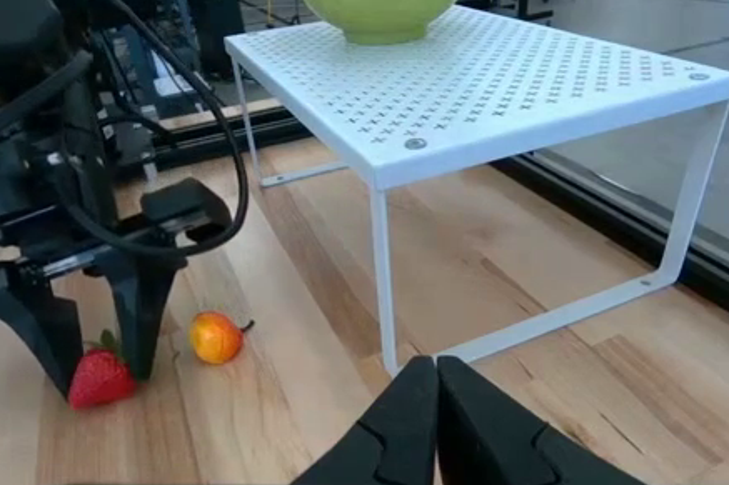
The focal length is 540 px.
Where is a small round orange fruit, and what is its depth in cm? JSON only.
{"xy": [214, 337], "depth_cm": 32.5}
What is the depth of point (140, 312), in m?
0.31
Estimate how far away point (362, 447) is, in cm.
6.7
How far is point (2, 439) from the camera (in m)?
0.30
